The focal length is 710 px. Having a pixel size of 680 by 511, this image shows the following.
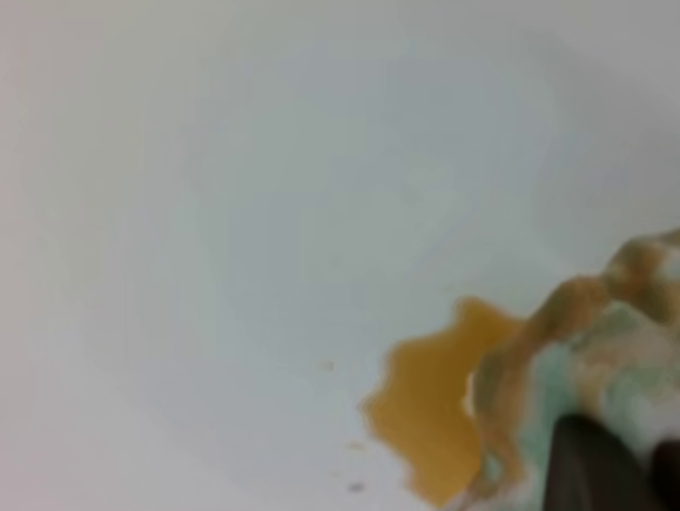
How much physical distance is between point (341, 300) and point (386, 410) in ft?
0.13

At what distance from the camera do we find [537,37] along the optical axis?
25.5cm

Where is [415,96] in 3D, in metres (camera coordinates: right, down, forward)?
(0.026, -0.056, 0.256)

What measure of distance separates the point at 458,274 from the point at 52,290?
0.15 m

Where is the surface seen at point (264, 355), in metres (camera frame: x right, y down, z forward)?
(-0.026, 0.034, 0.242)

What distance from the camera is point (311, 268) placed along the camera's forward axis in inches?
9.73

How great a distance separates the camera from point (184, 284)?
0.833 feet

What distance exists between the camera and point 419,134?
0.829 ft

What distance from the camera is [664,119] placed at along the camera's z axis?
241 mm

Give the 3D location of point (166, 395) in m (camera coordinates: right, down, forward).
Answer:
(-0.060, 0.049, 0.245)

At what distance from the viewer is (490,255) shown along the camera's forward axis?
0.780 feet

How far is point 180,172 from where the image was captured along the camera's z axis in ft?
0.87

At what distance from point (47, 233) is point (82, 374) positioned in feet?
0.18

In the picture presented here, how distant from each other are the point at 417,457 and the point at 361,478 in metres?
0.02

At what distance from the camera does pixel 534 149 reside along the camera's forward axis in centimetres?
24.5

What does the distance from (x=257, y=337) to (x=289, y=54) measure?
10.6 centimetres

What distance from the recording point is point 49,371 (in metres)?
0.26

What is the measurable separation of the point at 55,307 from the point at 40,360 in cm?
2.0
